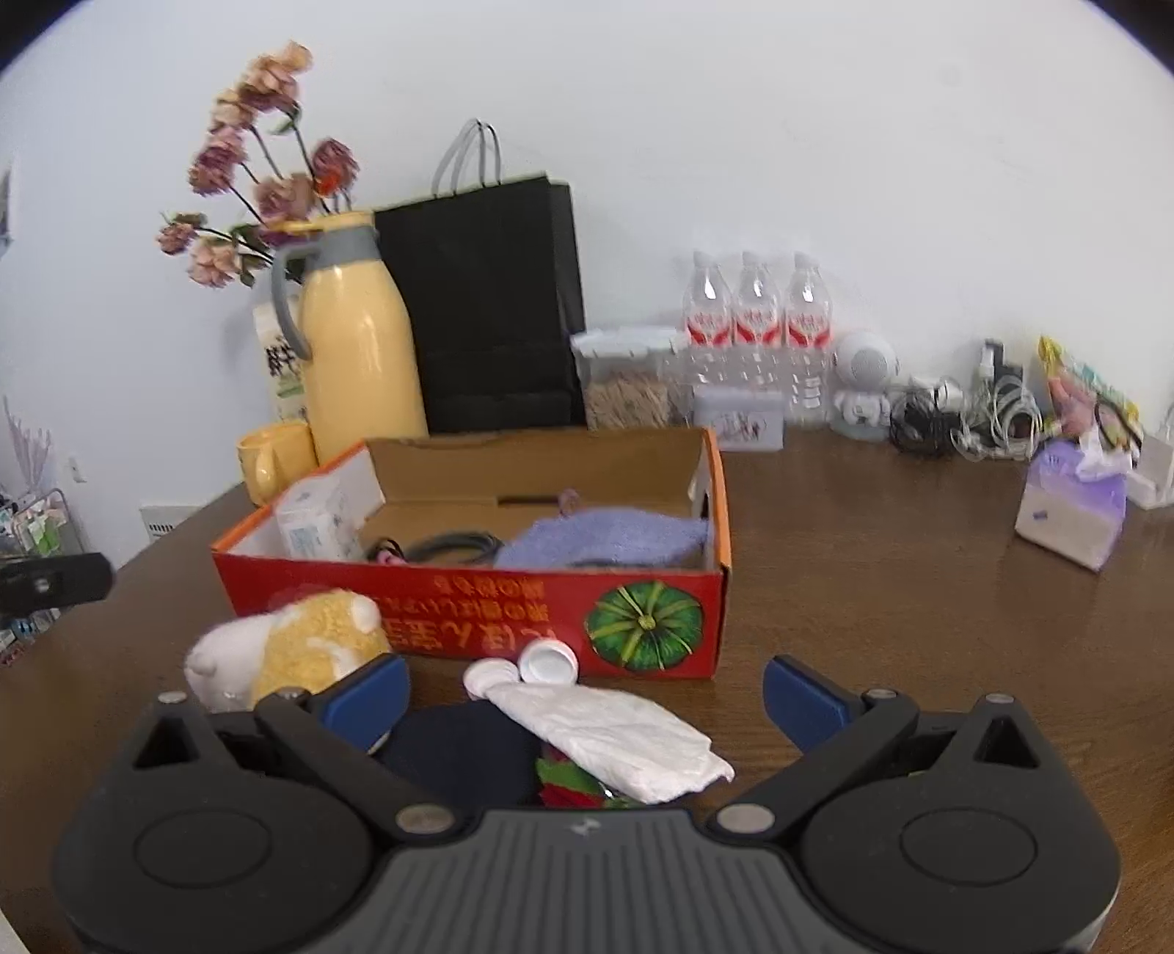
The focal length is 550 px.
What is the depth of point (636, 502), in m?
0.483
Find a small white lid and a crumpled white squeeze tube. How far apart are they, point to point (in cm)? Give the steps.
Small white lid: pixel (547, 661), depth ~ 28.0 cm
Crumpled white squeeze tube: pixel (610, 731), depth ~ 20.7 cm
Gap in the image plane ~ 3.2 cm
Depth gap = 28.0 - 20.7 = 7.3 cm
Straight-line distance = sqrt(gap in the image plane**2 + depth gap**2) = sqrt(3.2**2 + 7.3**2) = 8.0 cm
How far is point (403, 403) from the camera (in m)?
0.583
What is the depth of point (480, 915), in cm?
4.1
